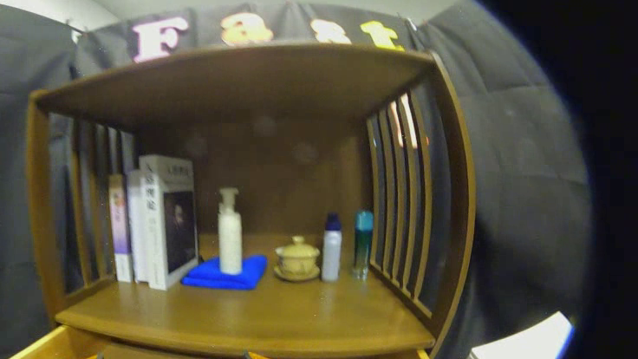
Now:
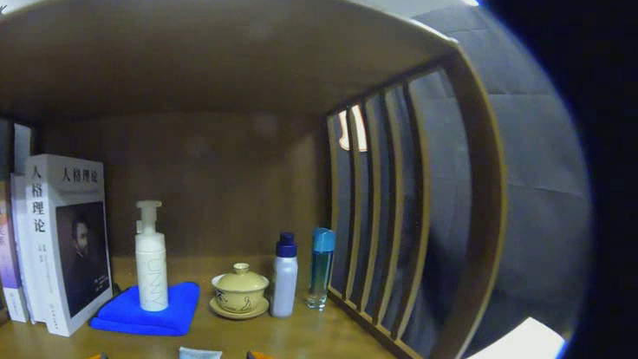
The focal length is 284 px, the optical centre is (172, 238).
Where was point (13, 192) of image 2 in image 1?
[129, 182]
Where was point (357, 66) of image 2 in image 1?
[369, 83]
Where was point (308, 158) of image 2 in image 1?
[353, 152]
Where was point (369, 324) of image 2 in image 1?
[397, 288]
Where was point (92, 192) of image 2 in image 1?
[185, 183]
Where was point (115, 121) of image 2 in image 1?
[198, 127]
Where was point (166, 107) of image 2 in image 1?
[238, 116]
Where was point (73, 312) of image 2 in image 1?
[170, 271]
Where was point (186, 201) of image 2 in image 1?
[257, 188]
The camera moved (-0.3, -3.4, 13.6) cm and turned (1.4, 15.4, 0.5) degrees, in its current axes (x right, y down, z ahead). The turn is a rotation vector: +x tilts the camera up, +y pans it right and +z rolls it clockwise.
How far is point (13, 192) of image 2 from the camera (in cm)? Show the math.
In image 1: (129, 182)
Lens distortion: too large to triangulate
Estimated depth ≈ 33.7 cm
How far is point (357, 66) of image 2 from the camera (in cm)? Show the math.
In image 1: (369, 83)
Lens distortion: too large to triangulate
Estimated depth ≈ 19.2 cm
